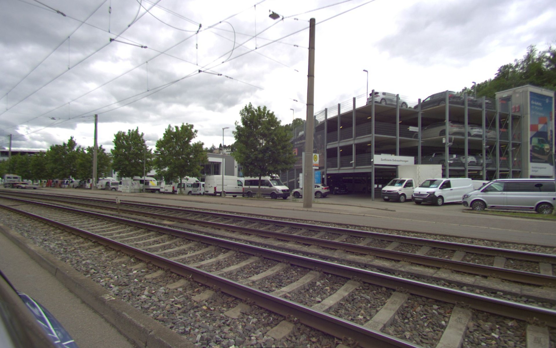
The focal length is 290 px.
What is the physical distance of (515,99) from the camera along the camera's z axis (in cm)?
3044

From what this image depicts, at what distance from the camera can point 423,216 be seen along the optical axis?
14.2 metres

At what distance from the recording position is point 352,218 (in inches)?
488

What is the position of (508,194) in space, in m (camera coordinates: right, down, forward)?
(13.41, 1.18, 16.49)

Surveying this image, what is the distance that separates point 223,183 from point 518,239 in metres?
28.0

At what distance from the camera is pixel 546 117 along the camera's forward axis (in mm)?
30523

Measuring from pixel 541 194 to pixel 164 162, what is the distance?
103 feet

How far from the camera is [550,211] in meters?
15.4

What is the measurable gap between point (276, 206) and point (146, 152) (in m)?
30.5

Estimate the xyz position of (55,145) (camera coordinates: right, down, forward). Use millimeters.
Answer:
(-40046, -4954, 53002)

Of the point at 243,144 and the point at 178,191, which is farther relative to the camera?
the point at 178,191

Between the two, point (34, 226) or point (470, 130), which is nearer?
point (34, 226)

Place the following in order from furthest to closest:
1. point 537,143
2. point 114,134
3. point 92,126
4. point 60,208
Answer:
point 92,126, point 114,134, point 537,143, point 60,208

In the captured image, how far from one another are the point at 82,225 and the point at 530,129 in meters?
38.4

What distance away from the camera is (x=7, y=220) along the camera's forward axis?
31.4ft

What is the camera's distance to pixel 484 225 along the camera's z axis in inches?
453

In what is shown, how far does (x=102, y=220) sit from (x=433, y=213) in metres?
16.3

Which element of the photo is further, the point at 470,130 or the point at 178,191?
the point at 178,191

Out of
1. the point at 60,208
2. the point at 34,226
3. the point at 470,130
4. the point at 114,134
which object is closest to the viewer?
the point at 34,226

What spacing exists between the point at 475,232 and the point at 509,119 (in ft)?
95.2

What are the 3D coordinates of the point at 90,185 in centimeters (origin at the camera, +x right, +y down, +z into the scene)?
(-3244, 219, 5106)

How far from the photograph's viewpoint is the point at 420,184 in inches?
878

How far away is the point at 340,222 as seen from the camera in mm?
10214
